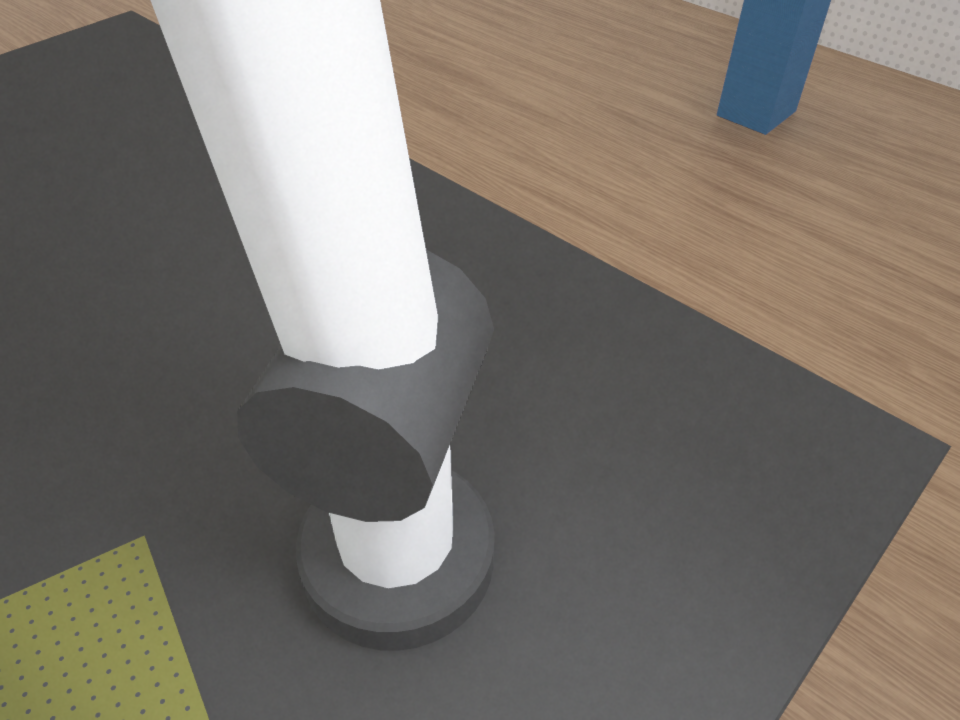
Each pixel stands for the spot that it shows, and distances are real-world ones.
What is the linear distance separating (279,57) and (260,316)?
50.1 centimetres

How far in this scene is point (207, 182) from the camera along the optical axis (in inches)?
35.31

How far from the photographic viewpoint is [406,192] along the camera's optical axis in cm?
33.6

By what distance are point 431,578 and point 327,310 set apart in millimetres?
244

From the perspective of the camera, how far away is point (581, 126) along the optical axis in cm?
257.9

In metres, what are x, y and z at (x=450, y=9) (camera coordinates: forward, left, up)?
(3.211, 0.120, 1.420)

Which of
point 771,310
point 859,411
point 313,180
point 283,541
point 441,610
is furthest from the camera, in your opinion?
point 771,310

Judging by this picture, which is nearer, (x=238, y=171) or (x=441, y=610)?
(x=238, y=171)

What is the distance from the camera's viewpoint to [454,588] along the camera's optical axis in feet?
1.688

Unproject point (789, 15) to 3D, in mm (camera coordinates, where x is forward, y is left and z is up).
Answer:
(2288, -894, 995)

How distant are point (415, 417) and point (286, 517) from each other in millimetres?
265

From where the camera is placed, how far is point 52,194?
34.63 inches

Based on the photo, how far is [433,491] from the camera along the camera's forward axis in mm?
460

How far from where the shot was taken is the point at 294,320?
0.352 metres

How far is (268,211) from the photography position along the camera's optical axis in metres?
0.310

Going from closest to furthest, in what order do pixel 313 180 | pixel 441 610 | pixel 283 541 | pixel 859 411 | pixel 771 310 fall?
pixel 313 180
pixel 441 610
pixel 283 541
pixel 859 411
pixel 771 310

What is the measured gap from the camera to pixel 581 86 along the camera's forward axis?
2.766 meters

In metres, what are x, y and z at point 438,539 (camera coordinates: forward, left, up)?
(0.502, 0.026, -0.114)

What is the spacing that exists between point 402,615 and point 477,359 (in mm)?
182

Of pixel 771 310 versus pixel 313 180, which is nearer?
pixel 313 180

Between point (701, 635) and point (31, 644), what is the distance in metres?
0.444

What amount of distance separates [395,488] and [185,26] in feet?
0.739

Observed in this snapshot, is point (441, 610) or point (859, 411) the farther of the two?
point (859, 411)
